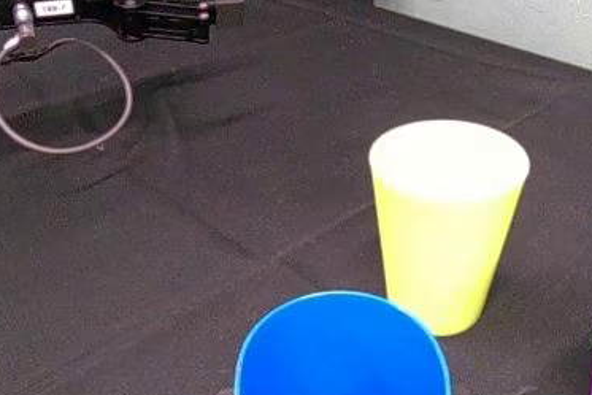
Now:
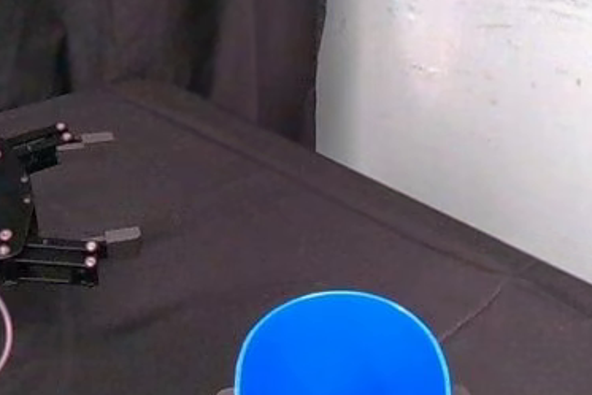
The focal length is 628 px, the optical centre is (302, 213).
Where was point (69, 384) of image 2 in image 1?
[174, 156]
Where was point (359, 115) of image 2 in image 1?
[415, 3]
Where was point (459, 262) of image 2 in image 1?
[522, 76]
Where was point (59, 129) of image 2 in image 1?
out of view
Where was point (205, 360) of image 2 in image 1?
[293, 140]
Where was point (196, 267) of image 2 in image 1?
[277, 83]
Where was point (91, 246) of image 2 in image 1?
[203, 6]
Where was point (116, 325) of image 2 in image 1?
[210, 120]
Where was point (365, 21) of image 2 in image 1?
out of view
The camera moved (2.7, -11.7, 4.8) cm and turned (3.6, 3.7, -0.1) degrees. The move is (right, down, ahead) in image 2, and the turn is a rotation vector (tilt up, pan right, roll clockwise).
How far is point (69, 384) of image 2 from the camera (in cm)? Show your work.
Match in image 1: (174, 156)
Lens distortion: small
Corrected for the turn = (174, 156) rotated by (-3.6, -3.7, 0.1) degrees = (132, 195)
Disparity in y = 195 − 384 = -189 px
Pixels from centre = 195 − 213 = -18 px
Depth = (focal length × move down − pixels from centre × move ahead) / disparity = (628 × (-11.7) − (-18) × 4.8) / (-189) = (-7347.6 − (-86.4)) / (-189) = -7261.2 / (-189) = 38.4 cm
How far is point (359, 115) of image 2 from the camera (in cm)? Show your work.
Match in image 1: (415, 3)
Lens distortion: small
Corrected for the turn = (415, 3) rotated by (-3.6, -3.7, 0.1) degrees = (372, 48)
Disparity in y = 48 − 115 = -67 px
Pixels from centre = 48 − 213 = -165 px
Depth = (focal length × move down − pixels from centre × move ahead) / disparity = (628 × (-11.7) − (-165) × 4.8) / (-67) = (-7347.6 − (-792)) / (-67) = -6555.6 / (-67) = 97.8 cm
